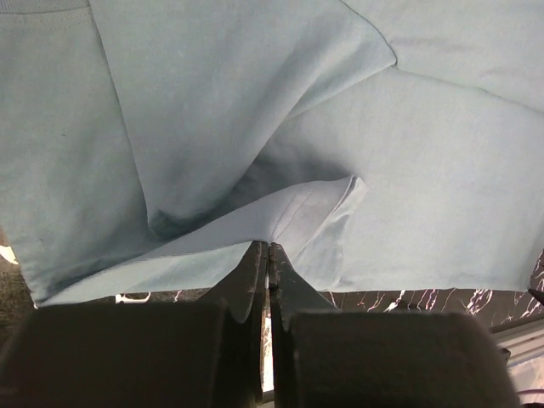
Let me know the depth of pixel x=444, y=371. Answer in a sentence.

The distance between the lens and pixel x=444, y=371 is 3.0 cm.

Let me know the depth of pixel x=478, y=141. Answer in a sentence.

The distance between the lens and pixel x=478, y=141 is 34.9 cm.

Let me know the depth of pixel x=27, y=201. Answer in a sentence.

The distance between the lens and pixel x=27, y=201 is 20.0 cm.

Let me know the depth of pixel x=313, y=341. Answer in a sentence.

The distance between the lens and pixel x=313, y=341 is 3.5 cm.

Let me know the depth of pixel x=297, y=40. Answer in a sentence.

The distance between the lens and pixel x=297, y=40 is 23.0 cm.

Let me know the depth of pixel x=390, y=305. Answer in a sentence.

The distance between the lens and pixel x=390, y=305 is 38.4 cm.

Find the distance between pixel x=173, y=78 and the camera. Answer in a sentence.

Pixel x=173, y=78 has a depth from the camera of 20.8 cm.

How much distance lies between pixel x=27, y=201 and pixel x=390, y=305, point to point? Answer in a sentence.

The distance from pixel x=27, y=201 to pixel x=390, y=305 is 36.0 cm.

